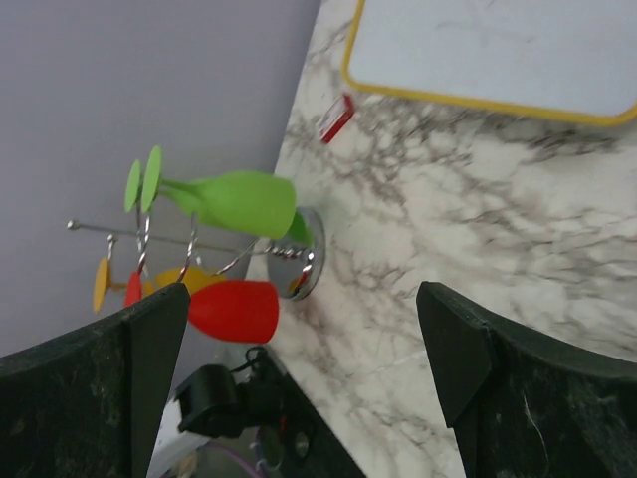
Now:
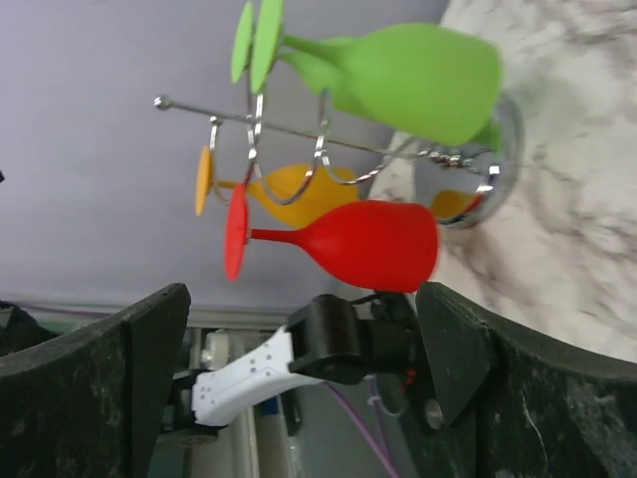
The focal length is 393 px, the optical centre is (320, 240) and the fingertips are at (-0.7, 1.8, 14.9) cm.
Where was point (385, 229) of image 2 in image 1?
[240, 295]
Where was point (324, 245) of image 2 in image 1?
[200, 312]
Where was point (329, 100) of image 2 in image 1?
[197, 218]
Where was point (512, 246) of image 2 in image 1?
[328, 300]
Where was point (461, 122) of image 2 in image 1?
[279, 225]
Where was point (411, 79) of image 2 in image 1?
[244, 201]
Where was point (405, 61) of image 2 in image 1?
[239, 191]
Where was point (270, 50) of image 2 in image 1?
[154, 188]
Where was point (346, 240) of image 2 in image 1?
[215, 307]
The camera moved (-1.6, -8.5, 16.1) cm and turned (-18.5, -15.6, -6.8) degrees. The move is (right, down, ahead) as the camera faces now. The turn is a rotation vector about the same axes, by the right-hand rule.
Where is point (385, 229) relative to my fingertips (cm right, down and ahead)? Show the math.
In image 1: (240, 295)
Lens distortion: small
With the camera's turn undone = (240, 295) rotated by (18.5, 15.6, 6.8) degrees = (350, 163)
Disparity in y = 163 − 229 = -66 px
Pixels from centre = 163 − 240 = -77 px
Depth = (focal length × move down − pixels from centre × move ahead) / disparity = (393 × (-8.5) − (-77) × 16.1) / (-66) = (-3340.5 − (-1239.7)) / (-66) = -2100.8 / (-66) = 31.8 cm
Right of the camera = (x − centre x) × depth / focal length = (385 − 320) × 31.8 / 393 = 5.3 cm
Down from the camera = (y − centre y) × depth / focal length = (229 − 240) × 31.8 / 393 = -0.9 cm
Offset = (right, down, depth) − fingertips = (5.3, -0.9, 31.8) − (-0.7, 1.8, 14.9) = (6.0, -2.7, 16.9) cm
Is that point where the fingertips would close? no
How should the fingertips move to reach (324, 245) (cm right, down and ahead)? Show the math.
In image 1: (200, 312)
Lens distortion: small
With the camera's turn undone = (200, 312) rotated by (18.5, 15.6, 6.8) degrees = (311, 175)
Disparity in y = 175 − 245 = -70 px
Pixels from centre = 175 − 240 = -65 px
Depth = (focal length × move down − pixels from centre × move ahead) / disparity = (393 × (-8.5) − (-65) × 16.1) / (-70) = (-3340.5 − (-1046.5)) / (-70) = -2294 / (-70) = 32.8 cm
Right of the camera = (x − centre x) × depth / focal length = (324 − 320) × 32.8 / 393 = 0.3 cm
Down from the camera = (y − centre y) × depth / focal length = (245 − 240) × 32.8 / 393 = 0.4 cm
Offset = (right, down, depth) − fingertips = (0.3, 0.4, 32.8) − (-0.7, 1.8, 14.9) = (1.0, -1.4, 17.9) cm
Is that point where the fingertips would close? no
